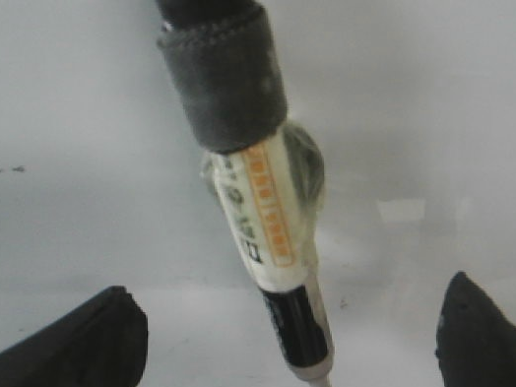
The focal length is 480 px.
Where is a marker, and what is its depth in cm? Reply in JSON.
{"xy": [265, 162], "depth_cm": 9.5}
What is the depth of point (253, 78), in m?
0.086
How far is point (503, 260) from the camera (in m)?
0.158
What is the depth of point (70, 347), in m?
0.084
